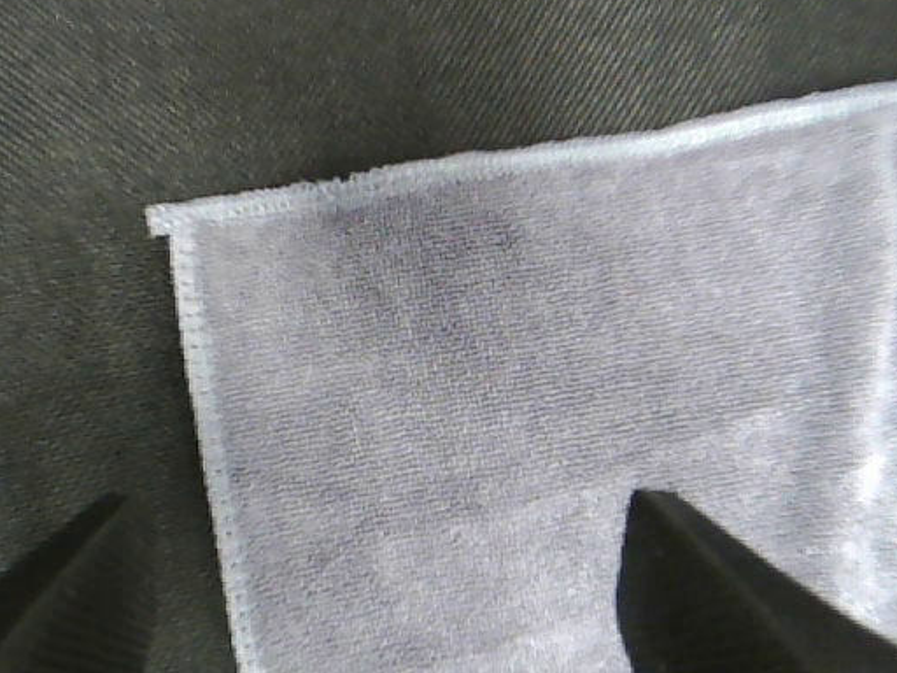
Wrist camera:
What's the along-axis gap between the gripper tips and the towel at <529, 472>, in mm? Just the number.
71

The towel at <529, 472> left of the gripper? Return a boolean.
false

